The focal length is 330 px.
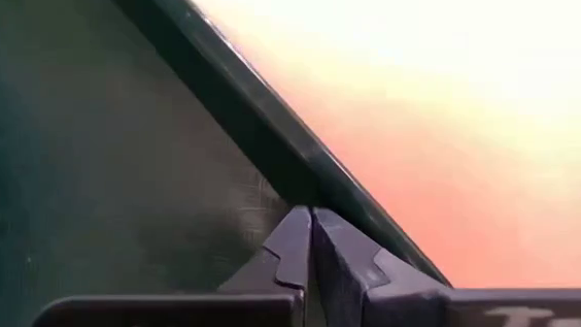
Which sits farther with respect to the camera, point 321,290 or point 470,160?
point 470,160

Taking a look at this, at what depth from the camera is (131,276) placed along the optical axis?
128 mm

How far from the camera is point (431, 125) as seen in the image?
4.88 inches

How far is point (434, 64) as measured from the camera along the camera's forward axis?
12.6 cm

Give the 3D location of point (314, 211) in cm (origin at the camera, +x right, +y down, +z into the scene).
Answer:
(0.7, 1.4, 9.8)

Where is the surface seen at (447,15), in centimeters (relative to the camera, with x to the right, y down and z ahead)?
(6.0, -5.6, 12.8)

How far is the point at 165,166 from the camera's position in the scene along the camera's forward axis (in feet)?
0.432

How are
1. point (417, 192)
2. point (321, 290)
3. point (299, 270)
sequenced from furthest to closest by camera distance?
1. point (417, 192)
2. point (321, 290)
3. point (299, 270)

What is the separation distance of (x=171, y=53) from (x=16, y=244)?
3.91 inches

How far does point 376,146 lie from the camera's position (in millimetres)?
124

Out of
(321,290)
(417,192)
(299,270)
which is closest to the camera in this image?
(299,270)

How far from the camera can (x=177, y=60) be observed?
134 mm

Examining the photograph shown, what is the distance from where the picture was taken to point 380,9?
13.1 cm

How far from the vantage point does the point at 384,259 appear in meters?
0.069

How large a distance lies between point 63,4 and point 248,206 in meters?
0.118

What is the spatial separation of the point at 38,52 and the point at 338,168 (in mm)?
135

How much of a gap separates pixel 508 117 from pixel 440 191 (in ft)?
0.121

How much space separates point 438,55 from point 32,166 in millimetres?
167

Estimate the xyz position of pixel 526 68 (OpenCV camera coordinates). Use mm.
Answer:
(87, -35, 123)

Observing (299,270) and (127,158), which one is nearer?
(299,270)

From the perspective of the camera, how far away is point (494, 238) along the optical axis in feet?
0.386

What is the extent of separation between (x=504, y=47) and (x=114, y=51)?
0.153m
